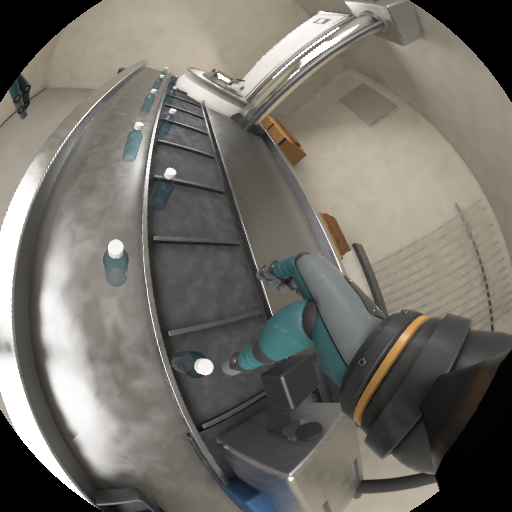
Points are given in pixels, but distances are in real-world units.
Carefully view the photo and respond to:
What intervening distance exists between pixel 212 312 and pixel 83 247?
41.6cm

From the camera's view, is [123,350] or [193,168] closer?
[123,350]

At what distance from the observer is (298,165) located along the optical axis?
10.896 feet

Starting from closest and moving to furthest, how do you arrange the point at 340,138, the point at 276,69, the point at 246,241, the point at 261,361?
the point at 261,361
the point at 246,241
the point at 276,69
the point at 340,138

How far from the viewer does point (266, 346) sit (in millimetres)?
103

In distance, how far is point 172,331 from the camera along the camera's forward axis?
14.88 inches

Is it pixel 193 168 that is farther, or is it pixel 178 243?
pixel 193 168

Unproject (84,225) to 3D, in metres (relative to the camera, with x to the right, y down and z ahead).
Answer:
(-0.479, -0.085, 0.334)

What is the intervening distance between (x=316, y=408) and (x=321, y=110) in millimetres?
4466

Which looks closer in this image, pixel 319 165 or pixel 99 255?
pixel 99 255

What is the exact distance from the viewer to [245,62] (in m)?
1.947

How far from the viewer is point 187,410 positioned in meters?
0.279

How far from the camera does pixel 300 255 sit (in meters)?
0.140

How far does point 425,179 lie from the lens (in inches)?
64.70

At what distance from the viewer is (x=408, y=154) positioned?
1.771 metres

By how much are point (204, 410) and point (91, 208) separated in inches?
25.52

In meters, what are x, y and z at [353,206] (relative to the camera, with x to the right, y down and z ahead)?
(1.602, -0.813, 2.580)

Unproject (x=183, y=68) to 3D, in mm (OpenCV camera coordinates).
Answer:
(-1288, -3332, 1737)

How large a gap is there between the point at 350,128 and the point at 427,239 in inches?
92.50

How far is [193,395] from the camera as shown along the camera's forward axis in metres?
0.339

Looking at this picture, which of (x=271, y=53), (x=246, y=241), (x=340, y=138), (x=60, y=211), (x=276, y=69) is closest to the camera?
(x=60, y=211)

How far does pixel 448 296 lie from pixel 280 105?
4.884 m

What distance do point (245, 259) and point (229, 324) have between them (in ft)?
0.890
